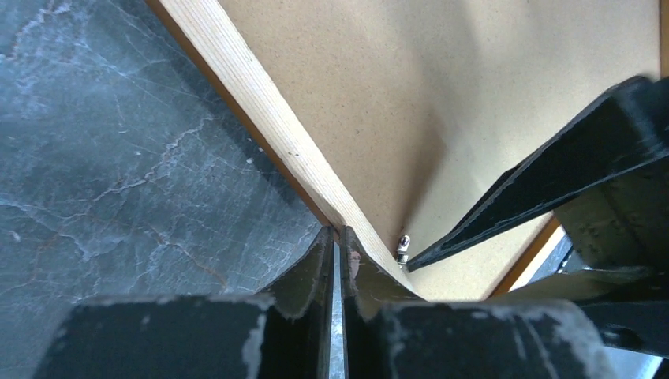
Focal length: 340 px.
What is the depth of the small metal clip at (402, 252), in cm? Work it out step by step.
Physical span ≈ 1.6 cm
Edges: (401, 264), (404, 235)
Span in the image = √((404 - 401)² + (264 - 235)²) = 29 px
Distance = focal length × physical span / span in the image = 340 × 1.6 / 29 = 18.8 cm
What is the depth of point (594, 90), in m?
0.255
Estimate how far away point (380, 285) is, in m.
0.083
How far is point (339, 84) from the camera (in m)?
0.141
